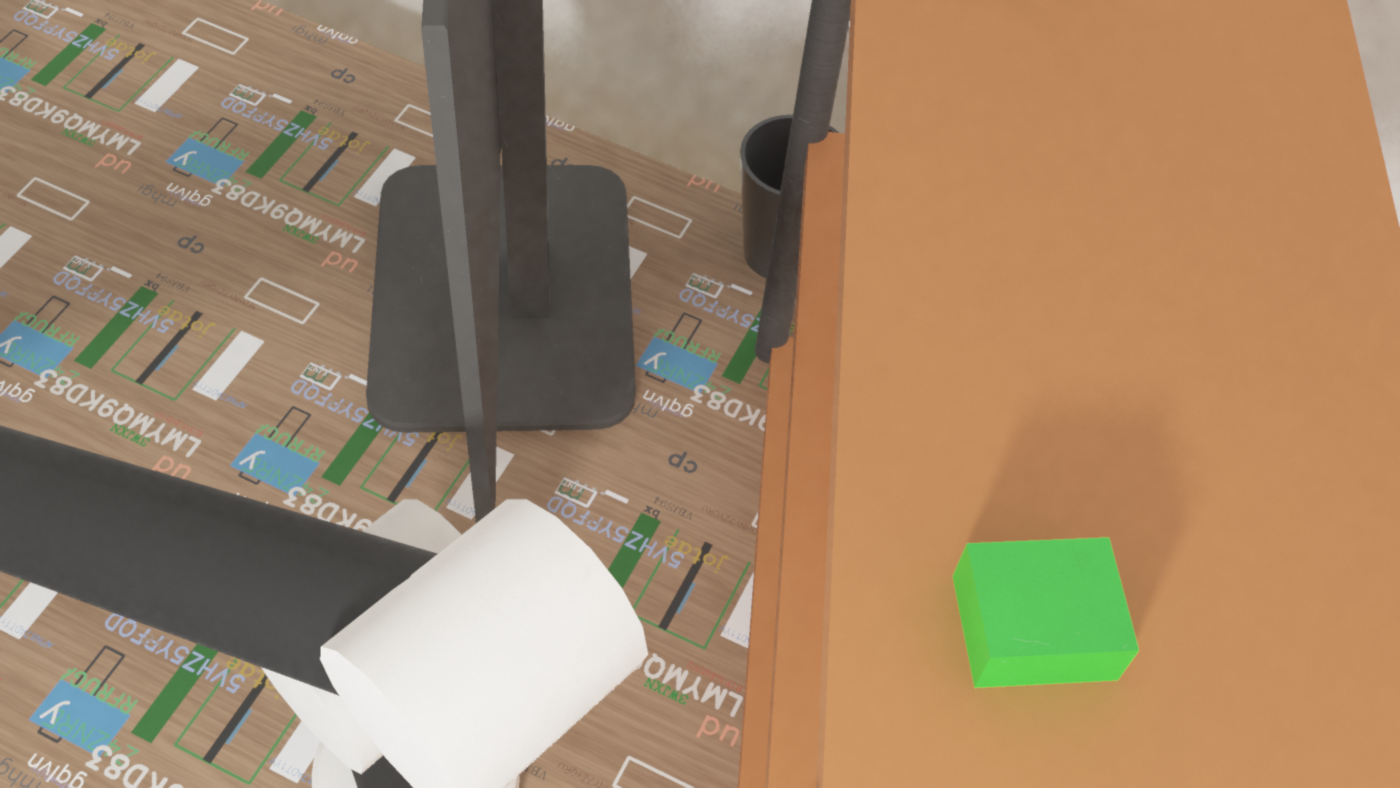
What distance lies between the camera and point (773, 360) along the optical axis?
0.980 m

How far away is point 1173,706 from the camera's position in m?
0.449

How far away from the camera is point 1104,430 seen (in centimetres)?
50.4

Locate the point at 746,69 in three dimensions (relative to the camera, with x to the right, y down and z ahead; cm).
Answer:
(3.4, -24.0, 112.4)

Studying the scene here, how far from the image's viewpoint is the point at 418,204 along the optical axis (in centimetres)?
104.5

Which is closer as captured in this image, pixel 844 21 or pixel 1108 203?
pixel 1108 203

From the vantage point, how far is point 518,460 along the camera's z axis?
0.946 meters

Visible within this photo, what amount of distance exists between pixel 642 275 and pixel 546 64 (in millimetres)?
272

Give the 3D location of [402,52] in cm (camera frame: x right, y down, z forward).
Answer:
(-25.2, -28.9, 128.8)

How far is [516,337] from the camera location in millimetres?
986

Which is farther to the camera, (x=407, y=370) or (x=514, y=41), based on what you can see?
(x=407, y=370)

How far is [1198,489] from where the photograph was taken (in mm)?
493

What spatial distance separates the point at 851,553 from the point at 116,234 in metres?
0.725

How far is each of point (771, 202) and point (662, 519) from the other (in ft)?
0.698

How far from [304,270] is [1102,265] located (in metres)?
0.627

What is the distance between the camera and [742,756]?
0.828 meters

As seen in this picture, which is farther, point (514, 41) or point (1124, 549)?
point (514, 41)

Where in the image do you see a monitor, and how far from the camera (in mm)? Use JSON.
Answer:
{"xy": [539, 319], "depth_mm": 996}
